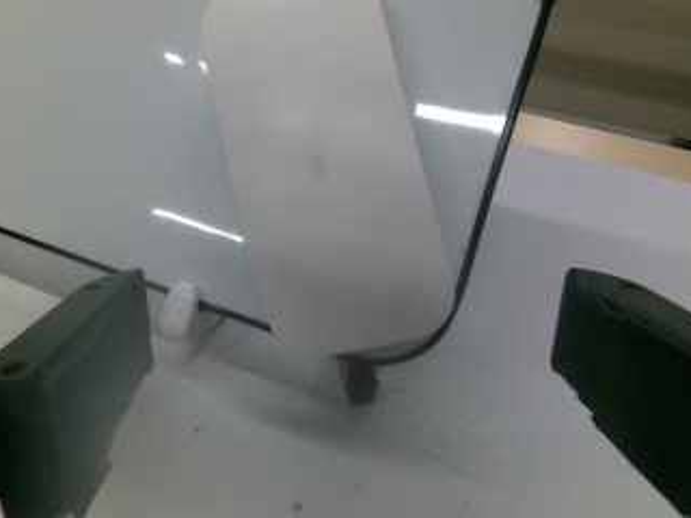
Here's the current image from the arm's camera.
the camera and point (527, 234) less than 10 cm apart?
No
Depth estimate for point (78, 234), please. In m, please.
About 0.199 m
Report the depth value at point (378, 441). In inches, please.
About 7.1 in
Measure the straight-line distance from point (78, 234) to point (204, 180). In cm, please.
About 6.4 cm
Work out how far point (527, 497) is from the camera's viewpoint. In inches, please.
About 6.8 in
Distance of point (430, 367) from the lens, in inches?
About 8.2 in
